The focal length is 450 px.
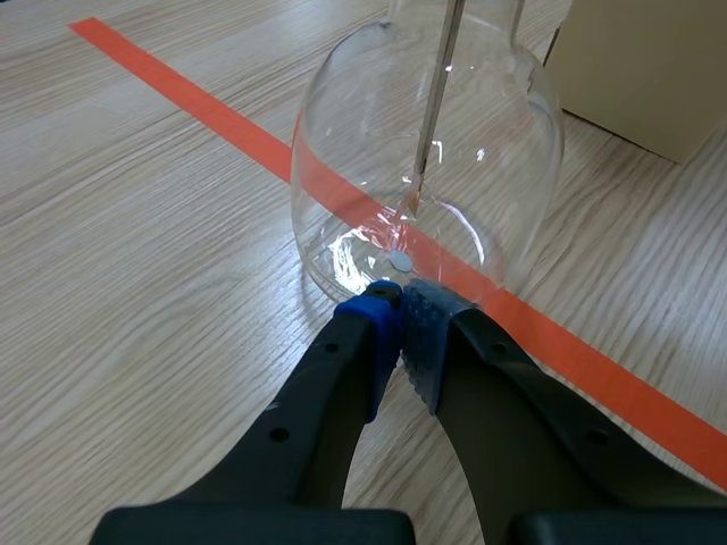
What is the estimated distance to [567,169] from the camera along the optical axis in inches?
9.51

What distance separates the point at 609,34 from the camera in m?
0.23

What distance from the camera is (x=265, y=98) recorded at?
26.5cm

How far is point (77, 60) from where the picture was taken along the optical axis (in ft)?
0.92

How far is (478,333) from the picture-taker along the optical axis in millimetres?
96

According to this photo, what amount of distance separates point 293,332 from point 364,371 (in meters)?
0.08

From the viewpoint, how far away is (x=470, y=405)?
9.5 centimetres

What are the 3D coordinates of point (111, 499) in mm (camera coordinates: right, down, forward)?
(-81, 69, 141)

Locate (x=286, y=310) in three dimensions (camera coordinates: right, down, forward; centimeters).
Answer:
(-3.3, 1.2, 18.3)

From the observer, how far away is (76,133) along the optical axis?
240 mm

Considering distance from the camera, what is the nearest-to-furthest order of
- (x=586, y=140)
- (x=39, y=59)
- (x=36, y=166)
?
(x=36, y=166), (x=586, y=140), (x=39, y=59)

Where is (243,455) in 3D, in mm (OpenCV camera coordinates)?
(-18, 25, 63)

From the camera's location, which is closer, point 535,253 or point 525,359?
point 525,359

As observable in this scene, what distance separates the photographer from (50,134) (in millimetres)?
238

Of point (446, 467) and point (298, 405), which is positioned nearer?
point (298, 405)

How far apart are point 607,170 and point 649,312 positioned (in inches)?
3.57

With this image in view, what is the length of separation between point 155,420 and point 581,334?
0.17 metres

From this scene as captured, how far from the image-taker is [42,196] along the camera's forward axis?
8.38 inches

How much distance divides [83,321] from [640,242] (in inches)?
9.81

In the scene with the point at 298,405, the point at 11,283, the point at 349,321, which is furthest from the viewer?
the point at 11,283

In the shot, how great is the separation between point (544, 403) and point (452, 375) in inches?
1.21

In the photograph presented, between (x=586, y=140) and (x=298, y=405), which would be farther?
(x=586, y=140)

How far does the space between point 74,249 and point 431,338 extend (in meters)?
0.17
